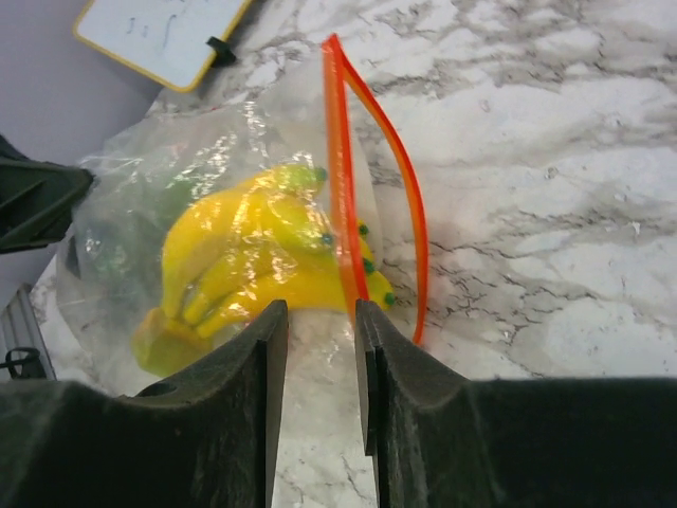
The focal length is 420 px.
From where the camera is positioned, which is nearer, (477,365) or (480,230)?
(477,365)

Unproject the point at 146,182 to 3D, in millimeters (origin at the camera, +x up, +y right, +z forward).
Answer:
(52, -138, 295)

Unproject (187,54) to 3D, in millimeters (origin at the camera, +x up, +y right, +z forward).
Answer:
(270, -205, 553)

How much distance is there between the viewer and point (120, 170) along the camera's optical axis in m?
0.305

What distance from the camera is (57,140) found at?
25.33 inches

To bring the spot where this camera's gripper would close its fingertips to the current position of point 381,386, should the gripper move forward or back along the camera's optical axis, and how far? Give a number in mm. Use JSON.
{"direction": "back", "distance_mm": 75}

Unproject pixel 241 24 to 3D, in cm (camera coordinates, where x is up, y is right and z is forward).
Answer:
(33.7, -14.4, 60.2)

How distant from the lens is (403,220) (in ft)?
0.999

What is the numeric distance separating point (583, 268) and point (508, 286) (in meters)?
0.040

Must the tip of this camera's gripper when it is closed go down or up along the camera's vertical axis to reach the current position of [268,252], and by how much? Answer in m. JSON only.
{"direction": "up", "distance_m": 0.020}

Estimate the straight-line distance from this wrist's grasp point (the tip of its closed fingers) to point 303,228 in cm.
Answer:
9.3

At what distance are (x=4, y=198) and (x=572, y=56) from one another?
415 mm

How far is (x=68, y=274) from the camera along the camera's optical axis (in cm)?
35.0

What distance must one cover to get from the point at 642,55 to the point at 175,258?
324 mm

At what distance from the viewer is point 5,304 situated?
0.691m

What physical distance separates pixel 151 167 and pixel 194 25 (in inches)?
14.42

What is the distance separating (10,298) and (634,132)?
0.868m

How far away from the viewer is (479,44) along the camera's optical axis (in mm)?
329

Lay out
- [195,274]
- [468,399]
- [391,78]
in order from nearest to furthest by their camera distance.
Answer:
1. [468,399]
2. [195,274]
3. [391,78]

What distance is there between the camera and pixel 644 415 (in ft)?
0.106

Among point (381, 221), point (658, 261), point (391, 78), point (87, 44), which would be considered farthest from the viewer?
point (87, 44)

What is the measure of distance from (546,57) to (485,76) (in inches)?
1.68

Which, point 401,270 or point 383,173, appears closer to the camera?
point 401,270

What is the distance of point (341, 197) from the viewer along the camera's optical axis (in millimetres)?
202

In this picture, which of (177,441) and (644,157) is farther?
(644,157)

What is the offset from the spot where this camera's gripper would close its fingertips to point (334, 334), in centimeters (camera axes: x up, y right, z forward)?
(-3.8, 0.3, 15.1)

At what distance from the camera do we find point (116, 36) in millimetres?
568
